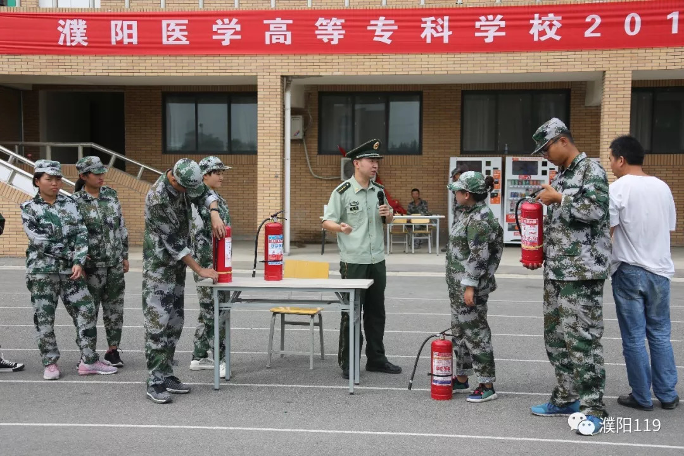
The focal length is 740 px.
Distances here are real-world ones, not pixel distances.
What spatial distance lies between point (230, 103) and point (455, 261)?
1585 cm

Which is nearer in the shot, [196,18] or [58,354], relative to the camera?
[58,354]

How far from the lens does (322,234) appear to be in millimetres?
20016

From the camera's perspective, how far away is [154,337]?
623cm

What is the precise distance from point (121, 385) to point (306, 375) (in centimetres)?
171

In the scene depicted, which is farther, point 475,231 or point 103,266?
point 103,266

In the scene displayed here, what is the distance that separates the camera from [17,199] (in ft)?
55.3

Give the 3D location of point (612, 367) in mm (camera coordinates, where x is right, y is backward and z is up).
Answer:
(2680, -7324, -1376)

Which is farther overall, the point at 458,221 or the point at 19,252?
the point at 19,252

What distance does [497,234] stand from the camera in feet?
20.0

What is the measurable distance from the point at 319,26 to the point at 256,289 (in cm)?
1134

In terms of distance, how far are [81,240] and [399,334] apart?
392 cm

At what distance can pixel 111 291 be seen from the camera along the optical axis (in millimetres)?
7395

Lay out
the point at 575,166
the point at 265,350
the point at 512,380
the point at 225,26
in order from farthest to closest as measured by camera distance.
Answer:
the point at 225,26
the point at 265,350
the point at 512,380
the point at 575,166

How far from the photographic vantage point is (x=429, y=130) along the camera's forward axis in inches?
798

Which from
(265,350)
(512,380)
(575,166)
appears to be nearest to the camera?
(575,166)

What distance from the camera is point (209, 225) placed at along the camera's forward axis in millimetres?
7031

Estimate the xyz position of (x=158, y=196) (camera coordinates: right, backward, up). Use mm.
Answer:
(-1505, -6074, 257)

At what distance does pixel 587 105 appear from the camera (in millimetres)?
19469

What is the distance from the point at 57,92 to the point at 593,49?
15.3 metres

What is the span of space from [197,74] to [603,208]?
43.0ft

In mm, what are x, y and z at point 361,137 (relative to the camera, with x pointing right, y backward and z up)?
(556, -20609, 2531)

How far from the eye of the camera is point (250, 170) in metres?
21.0
